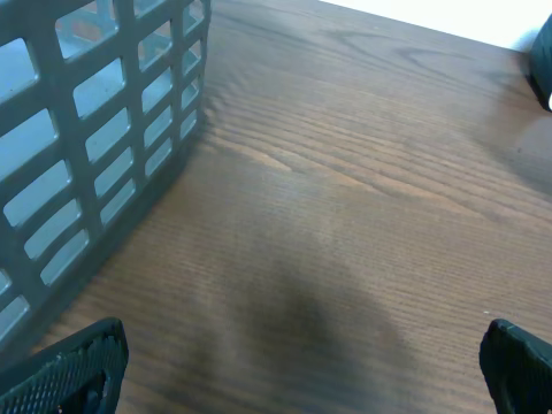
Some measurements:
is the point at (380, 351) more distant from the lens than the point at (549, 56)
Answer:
no
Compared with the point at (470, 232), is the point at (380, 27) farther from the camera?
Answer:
yes
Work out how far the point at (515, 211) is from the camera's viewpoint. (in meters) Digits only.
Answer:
0.294
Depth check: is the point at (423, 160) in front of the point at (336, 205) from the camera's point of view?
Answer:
no
